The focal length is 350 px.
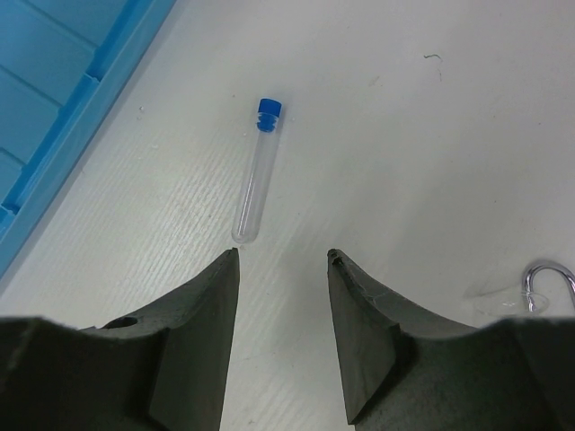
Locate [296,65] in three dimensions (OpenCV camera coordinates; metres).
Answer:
(0.005, -0.091, 0.209)

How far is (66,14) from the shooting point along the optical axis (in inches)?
8.27

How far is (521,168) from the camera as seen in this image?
0.20 meters

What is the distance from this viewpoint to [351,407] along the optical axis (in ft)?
0.32

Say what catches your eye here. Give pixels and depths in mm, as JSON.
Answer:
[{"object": "desk", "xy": [432, 162], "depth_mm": 204}]

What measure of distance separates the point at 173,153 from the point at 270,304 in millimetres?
108

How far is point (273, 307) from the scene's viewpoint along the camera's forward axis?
0.21 metres

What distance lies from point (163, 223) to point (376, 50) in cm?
16.4

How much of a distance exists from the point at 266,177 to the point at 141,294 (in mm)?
103

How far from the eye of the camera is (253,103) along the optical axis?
8.26 inches

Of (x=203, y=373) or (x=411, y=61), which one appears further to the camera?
(x=411, y=61)

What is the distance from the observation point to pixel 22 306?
214 millimetres

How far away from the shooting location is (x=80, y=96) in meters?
0.21

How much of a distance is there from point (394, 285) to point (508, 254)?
6.8 centimetres

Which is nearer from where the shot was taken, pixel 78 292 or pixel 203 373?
pixel 203 373

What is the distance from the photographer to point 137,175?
212 mm

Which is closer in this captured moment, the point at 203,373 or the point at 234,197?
the point at 203,373

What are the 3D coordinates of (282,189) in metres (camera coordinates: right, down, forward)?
(-0.003, -0.016, 0.208)
